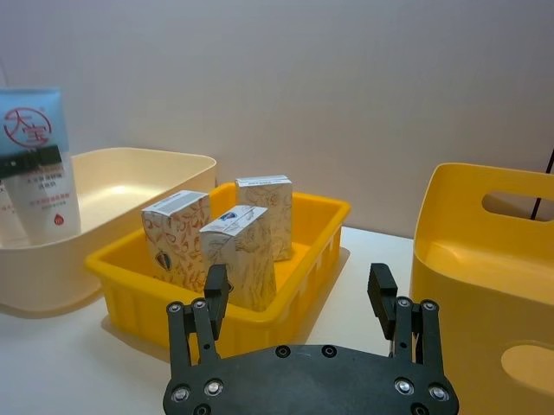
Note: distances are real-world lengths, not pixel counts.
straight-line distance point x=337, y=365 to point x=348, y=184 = 411 millimeters
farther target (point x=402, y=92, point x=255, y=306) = point x=402, y=92
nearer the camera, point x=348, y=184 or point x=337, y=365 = point x=337, y=365
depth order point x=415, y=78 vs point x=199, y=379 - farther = point x=415, y=78
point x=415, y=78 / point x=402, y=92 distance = 22 millimeters
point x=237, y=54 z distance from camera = 497 millimeters
